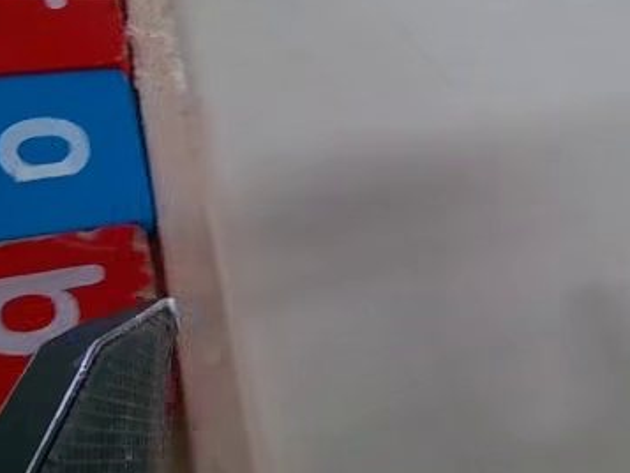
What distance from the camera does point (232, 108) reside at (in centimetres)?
13.7

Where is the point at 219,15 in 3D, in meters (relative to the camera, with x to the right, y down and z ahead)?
(-0.020, -0.046, 0.148)

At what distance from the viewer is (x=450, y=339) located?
120mm

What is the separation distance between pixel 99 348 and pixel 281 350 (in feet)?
0.142

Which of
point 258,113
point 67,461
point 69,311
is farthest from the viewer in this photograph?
point 258,113

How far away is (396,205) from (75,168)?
2.26 inches

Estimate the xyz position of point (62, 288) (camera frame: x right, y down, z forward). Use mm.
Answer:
(-39, 8, 107)

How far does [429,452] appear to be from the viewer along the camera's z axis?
0.360 ft

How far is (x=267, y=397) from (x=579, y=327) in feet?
0.187

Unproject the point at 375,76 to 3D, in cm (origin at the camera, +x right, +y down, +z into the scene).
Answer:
(1.2, -3.3, 14.6)

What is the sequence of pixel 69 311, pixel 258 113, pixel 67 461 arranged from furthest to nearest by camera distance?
1. pixel 258 113
2. pixel 69 311
3. pixel 67 461

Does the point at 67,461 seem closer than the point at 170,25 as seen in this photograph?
Yes

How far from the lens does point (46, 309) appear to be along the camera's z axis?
10.5 cm

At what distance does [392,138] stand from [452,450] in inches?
2.43

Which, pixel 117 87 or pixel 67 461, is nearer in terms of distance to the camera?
pixel 67 461

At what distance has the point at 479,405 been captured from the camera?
11.4 centimetres

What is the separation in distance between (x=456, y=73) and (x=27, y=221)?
9.1 centimetres

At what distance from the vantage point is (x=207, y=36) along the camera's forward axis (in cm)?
14.5

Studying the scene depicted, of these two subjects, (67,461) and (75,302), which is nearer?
(67,461)

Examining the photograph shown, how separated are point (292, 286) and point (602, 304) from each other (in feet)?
0.186

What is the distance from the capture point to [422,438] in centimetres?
11.1

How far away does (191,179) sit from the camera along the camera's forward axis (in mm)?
127

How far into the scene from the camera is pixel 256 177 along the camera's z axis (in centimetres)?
13.0
